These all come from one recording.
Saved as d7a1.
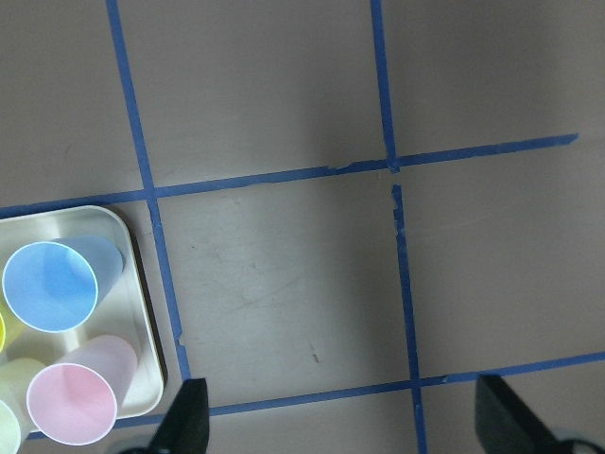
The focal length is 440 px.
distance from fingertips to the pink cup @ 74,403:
32.4 centimeters
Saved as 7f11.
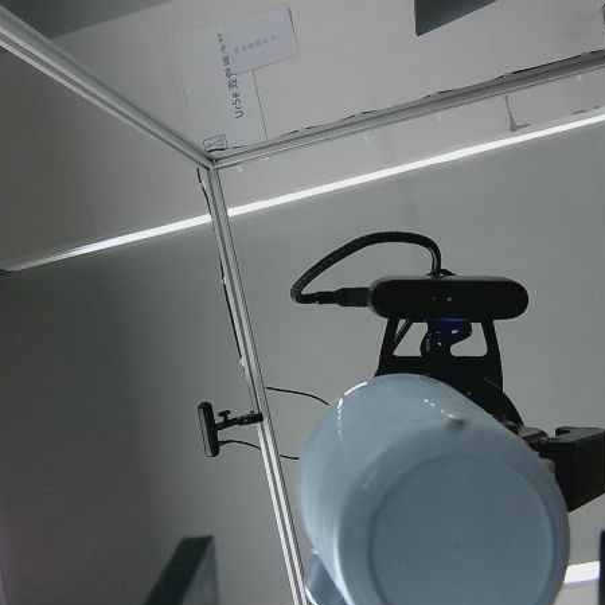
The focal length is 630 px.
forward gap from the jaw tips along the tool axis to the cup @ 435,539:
2.3 centimeters
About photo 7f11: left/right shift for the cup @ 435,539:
Right: 1.1 centimeters
